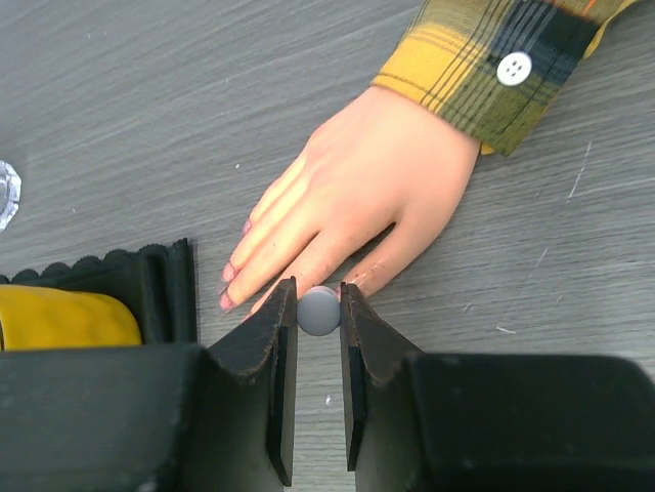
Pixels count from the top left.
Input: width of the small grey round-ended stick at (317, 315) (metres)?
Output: 0.013 m
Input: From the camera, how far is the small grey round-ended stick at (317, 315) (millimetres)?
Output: 126 mm
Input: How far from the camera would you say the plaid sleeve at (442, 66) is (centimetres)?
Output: 17.1 cm
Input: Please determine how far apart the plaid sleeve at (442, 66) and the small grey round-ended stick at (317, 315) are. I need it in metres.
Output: 0.120 m
